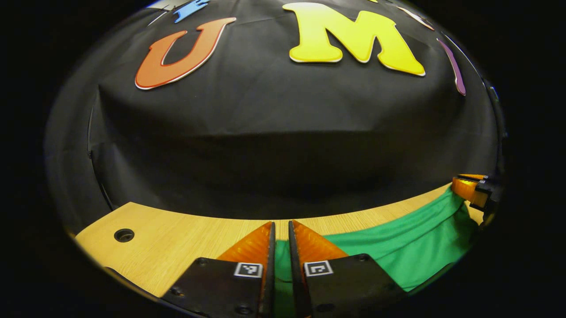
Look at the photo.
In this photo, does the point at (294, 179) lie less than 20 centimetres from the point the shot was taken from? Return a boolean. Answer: false
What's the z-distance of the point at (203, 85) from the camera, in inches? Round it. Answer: Looks like 8 inches.
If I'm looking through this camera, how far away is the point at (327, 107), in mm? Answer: About 220 millimetres.
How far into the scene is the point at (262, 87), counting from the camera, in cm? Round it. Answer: Its depth is about 22 centimetres.
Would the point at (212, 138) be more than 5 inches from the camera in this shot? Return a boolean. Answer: true
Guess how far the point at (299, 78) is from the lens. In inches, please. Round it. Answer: It's about 8 inches away.
